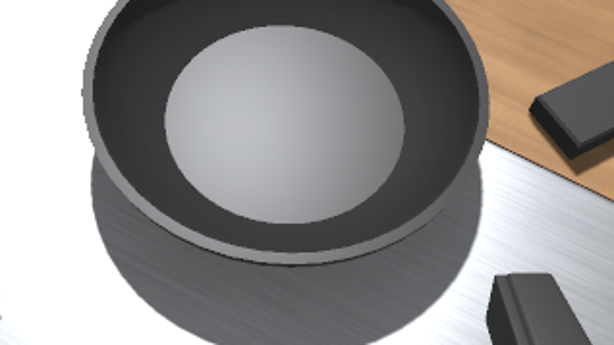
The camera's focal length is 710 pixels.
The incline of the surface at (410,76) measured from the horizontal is 34°.
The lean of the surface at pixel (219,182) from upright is 90°.
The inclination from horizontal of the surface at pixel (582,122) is 0°.
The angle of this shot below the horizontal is 59°.
